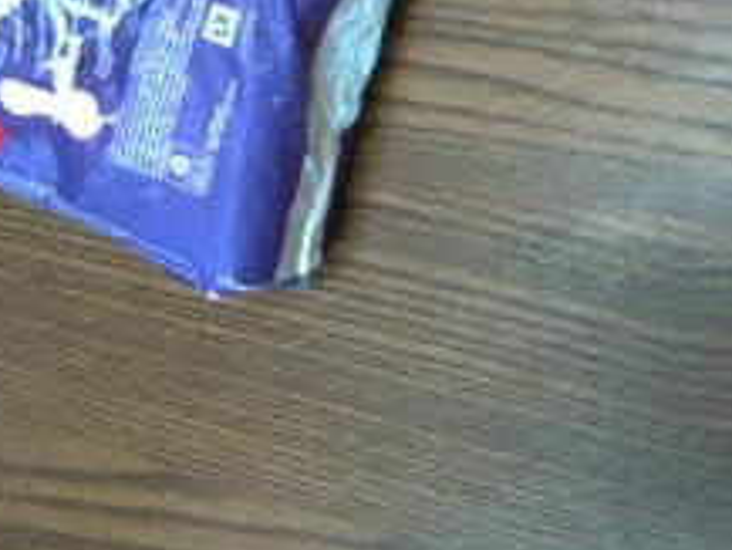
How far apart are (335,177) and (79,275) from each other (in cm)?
10.4

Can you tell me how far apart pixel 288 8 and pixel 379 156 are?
0.207 feet

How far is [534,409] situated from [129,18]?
0.141 metres

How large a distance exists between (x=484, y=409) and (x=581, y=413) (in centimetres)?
2.5

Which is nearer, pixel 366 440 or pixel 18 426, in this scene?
pixel 366 440

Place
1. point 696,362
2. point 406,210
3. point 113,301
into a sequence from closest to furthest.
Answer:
point 696,362, point 406,210, point 113,301

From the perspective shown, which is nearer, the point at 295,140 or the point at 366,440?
the point at 295,140

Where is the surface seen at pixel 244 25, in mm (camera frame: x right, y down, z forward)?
(-28, -56, 244)

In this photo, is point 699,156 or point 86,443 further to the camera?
point 86,443

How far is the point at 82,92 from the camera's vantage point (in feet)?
0.843

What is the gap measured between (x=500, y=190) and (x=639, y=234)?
0.036 meters

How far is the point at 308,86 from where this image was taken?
25.5 centimetres

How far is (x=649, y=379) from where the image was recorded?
276 mm

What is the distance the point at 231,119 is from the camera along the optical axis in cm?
24.9

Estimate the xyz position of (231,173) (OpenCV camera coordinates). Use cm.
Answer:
(-3.2, -2.4, 25.1)

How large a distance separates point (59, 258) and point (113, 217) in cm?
8.5

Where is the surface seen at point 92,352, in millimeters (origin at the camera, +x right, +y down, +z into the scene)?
(-87, 24, 340)

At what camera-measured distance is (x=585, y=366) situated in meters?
0.281

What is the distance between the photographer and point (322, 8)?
0.821 ft

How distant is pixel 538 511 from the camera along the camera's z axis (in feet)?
0.952

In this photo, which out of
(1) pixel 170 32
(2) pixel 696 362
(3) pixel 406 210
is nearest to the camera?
(1) pixel 170 32

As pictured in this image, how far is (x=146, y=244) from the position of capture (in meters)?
0.263

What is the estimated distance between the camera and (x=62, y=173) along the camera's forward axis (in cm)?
26.7
